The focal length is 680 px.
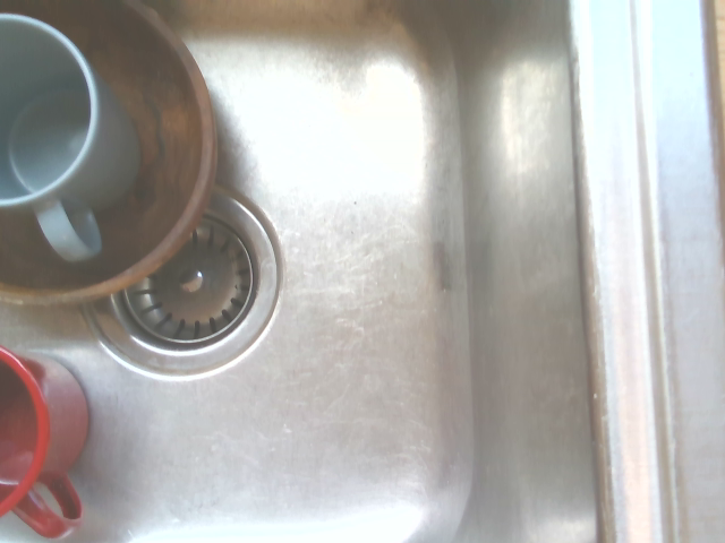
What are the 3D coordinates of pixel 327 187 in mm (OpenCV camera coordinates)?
(-19, -42, 365)

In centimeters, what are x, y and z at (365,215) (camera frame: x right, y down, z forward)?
(0.1, -2.6, 36.5)

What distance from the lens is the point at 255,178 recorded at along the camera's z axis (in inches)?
14.35

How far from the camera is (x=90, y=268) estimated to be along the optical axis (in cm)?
34.3

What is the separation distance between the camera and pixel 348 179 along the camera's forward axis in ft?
1.200

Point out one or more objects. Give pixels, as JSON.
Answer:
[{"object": "drain", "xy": [189, 283]}]

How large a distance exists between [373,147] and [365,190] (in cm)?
2.4

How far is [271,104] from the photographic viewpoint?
36.7cm

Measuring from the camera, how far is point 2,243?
335 millimetres

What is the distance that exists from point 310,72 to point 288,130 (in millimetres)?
33

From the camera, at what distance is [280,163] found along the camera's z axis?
1.199 feet

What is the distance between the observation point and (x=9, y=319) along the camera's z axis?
0.356 meters

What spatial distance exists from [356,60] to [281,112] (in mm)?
49

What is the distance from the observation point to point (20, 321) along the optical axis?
35.6cm
